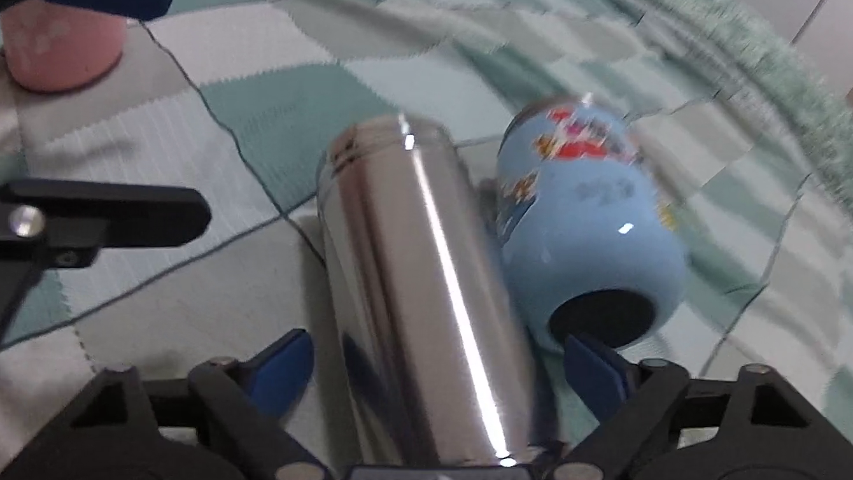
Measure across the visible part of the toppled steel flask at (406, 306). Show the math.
Actual size ≈ 5.7 cm
Edges: (338, 331), (502, 272)
Apparent size = √((502 − 338)² + (331 − 272)²) = 174 px
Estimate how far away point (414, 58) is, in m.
0.34
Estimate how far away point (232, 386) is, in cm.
7.8
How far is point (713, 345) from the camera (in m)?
0.25
